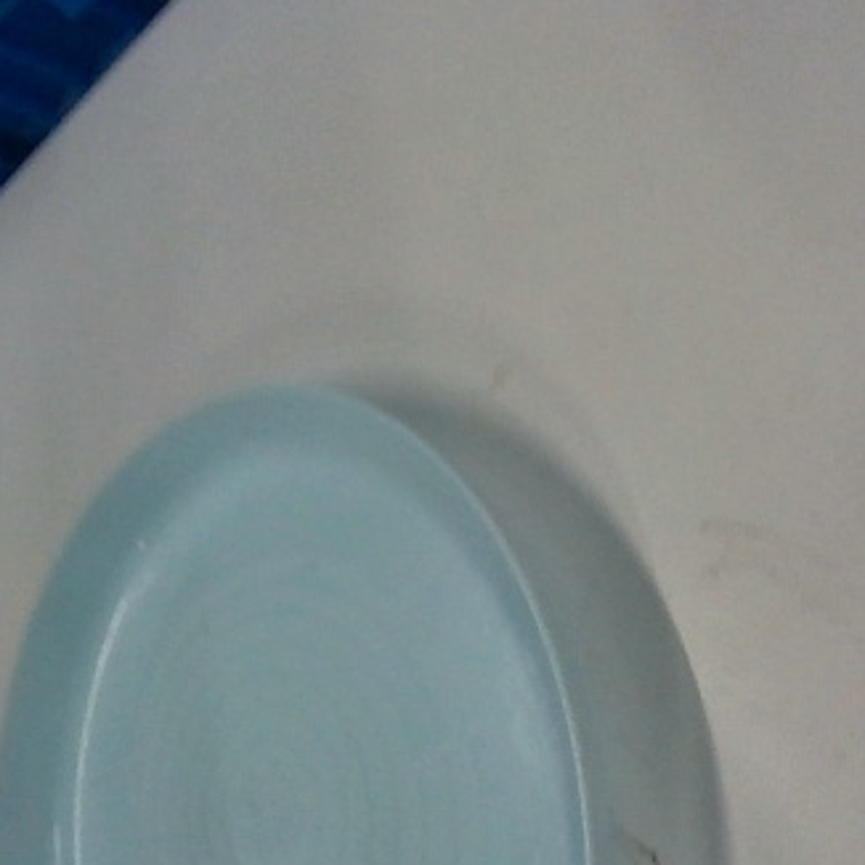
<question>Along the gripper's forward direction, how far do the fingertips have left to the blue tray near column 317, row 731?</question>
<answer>It's 8.9 centimeters.</answer>
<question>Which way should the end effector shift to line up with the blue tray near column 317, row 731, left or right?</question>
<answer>Should be left.</answer>
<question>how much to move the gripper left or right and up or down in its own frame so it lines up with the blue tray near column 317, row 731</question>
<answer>It's 1.4 centimeters left and 9.9 centimeters down.</answer>
